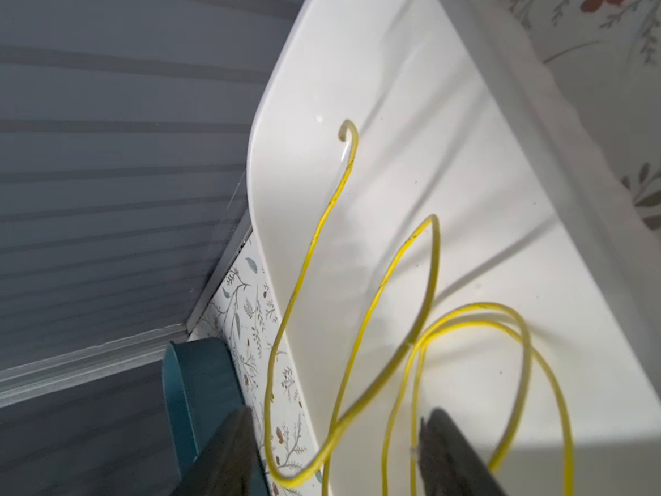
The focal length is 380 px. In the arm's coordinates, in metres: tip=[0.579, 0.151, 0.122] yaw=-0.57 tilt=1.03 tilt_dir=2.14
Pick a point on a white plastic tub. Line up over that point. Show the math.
White plastic tub: pixel (403, 29)
Spot straight below the gripper: (551, 331)
Gap right in the image: about -0.055 m
Gap up in the image: about 0.118 m
Image right, in the arm's axes = (cos(yaw), sin(yaw)) = (cos(-0.57), sin(-0.57)) = (0.842, -0.540)
Image up, in the arm's axes = (-sin(yaw), cos(yaw)) = (0.540, 0.842)
Move = gap right * image right + gap up * image up = -0.055 * (0.842, -0.540) + 0.118 * (0.540, 0.842) = (0.017, 0.129) m
Target = tip + move = (0.579, 0.151) + (0.017, 0.129) = (0.596, 0.280) m
Distance to move = sqrt(0.017^2 + 0.129^2) = 0.130 m
Already lined up (within 0.02 m)? 0.130 >= 0.02, so no
